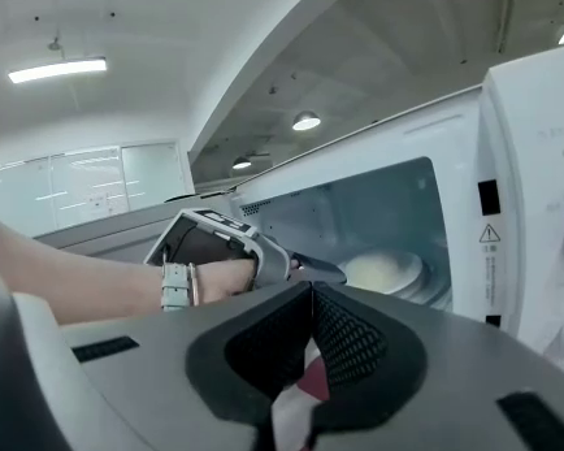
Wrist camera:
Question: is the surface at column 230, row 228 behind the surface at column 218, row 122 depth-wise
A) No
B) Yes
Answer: A

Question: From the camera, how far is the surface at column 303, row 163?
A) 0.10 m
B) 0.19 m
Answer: B

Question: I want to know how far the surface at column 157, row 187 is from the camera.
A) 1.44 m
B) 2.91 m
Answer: B

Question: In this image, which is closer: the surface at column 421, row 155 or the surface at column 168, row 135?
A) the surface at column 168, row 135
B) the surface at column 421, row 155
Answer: B

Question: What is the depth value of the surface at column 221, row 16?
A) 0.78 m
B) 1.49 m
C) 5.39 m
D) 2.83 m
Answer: B

